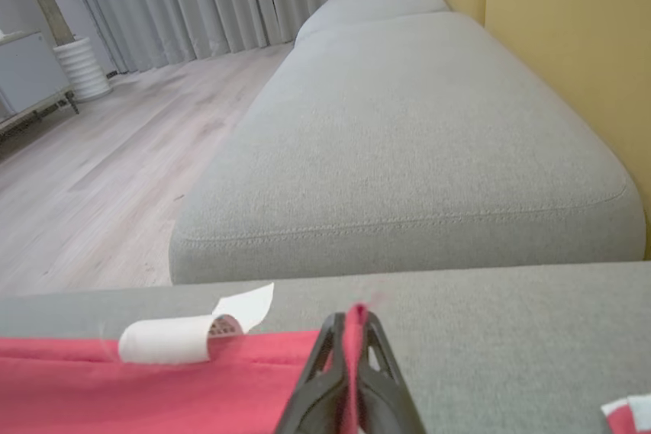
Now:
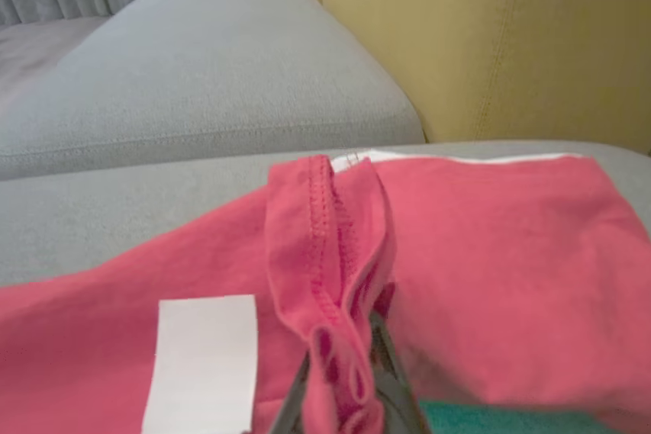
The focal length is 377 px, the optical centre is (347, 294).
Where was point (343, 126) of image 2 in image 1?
[546, 213]
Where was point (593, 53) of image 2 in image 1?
out of view
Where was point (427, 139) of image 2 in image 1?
[649, 223]
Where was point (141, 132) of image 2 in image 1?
[320, 221]
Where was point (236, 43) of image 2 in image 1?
[411, 103]
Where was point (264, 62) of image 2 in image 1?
[446, 129]
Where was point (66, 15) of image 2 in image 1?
[232, 49]
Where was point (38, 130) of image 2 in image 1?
[225, 215]
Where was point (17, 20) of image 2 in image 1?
[193, 56]
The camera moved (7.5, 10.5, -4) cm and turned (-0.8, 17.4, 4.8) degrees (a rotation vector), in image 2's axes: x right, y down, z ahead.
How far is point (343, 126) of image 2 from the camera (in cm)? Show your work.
Match in image 1: (546, 213)
Lens distortion: small
With the camera's turn undone = (546, 213) rotated by (0.8, -17.4, -4.8) degrees = (410, 205)
Disparity in y = 205 − 126 = 79 px
Pixels from centre = 205 − 294 = -89 px
Depth = (focal length × move down − pixels from centre × move ahead) / disparity = (377 × 10.5 − (-89) × (-4)) / 79 = (3958.5 − 356) / 79 = 3602.5 / 79 = 45.6 cm
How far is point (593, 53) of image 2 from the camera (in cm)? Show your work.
Match in image 1: out of view, so can't triangulate
Depth ≈ 38.6 cm
